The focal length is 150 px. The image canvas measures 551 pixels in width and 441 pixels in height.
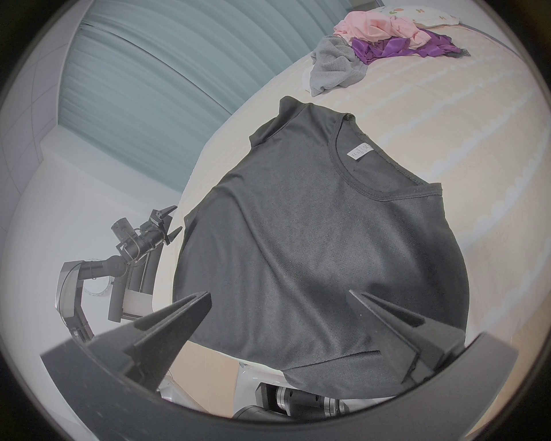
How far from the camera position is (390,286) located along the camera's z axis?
0.103 m

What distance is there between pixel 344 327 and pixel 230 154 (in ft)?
1.977

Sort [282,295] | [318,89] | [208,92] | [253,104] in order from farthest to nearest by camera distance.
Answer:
[208,92]
[253,104]
[318,89]
[282,295]

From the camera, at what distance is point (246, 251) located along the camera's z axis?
0.791ft

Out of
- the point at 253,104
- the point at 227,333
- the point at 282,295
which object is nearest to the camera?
the point at 282,295

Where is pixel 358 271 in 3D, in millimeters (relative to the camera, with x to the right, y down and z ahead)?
(78, 49, 127)

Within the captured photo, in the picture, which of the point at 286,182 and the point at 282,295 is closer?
the point at 282,295

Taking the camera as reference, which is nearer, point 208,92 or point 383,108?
point 383,108

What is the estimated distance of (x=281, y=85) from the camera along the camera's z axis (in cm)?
59.1

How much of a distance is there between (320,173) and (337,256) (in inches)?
4.71

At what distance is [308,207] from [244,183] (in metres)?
0.199

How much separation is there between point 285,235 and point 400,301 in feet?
0.489

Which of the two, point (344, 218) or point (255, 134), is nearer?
point (344, 218)

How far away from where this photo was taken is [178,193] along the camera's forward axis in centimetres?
230.8

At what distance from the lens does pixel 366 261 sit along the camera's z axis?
126 millimetres

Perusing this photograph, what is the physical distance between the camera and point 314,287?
14.8 cm

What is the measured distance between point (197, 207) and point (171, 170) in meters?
2.057

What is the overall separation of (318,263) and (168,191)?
110.00 inches

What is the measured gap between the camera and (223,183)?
42.3 cm

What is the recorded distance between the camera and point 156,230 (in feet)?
1.383

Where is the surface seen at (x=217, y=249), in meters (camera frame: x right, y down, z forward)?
(-0.127, 0.064, 0.307)

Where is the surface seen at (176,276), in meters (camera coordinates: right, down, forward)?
(-0.327, 0.186, 0.413)

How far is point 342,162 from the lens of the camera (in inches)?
7.24
